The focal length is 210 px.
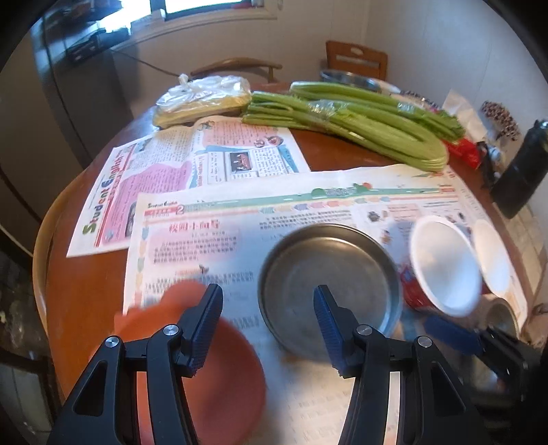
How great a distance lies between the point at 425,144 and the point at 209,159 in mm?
366

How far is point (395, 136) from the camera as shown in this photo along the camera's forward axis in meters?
0.285

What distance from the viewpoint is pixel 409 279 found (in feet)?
0.543

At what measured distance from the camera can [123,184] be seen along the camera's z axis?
27.5 cm

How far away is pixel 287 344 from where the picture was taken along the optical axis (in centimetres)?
15.6

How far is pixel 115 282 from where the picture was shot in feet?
0.626

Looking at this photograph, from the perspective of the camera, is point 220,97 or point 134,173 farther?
point 220,97

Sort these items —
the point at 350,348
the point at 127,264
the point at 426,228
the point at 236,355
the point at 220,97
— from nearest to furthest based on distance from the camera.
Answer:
the point at 350,348, the point at 236,355, the point at 426,228, the point at 127,264, the point at 220,97

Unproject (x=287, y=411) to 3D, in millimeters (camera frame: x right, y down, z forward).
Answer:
(15, 151, 132)

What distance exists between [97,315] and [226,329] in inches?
6.69

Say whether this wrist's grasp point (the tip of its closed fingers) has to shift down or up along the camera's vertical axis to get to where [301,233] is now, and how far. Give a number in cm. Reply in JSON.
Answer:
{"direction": "up", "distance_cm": 3.6}

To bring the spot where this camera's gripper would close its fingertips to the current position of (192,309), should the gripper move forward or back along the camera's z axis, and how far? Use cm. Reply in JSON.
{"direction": "back", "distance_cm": 3.4}

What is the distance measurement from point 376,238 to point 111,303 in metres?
0.312

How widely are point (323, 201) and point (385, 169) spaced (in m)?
0.141

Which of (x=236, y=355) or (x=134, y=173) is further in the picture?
(x=134, y=173)

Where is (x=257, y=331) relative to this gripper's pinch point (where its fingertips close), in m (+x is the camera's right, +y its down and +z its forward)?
(-0.011, 0.052, 0.043)

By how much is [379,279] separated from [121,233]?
12.26 inches

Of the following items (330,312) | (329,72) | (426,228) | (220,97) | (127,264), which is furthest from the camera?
(329,72)

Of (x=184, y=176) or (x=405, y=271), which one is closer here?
(x=405, y=271)

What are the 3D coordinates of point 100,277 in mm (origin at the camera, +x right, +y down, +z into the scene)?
(-207, 53, 193)

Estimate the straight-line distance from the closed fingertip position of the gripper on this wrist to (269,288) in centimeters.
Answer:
6.2

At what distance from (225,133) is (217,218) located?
0.609 feet

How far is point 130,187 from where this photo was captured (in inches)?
10.58

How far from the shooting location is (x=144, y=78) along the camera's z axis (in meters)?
0.779

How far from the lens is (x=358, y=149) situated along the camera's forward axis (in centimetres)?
32.1

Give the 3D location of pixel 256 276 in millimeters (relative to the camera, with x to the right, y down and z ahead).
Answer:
(-14, 41, 203)

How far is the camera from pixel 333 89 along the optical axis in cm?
37.7
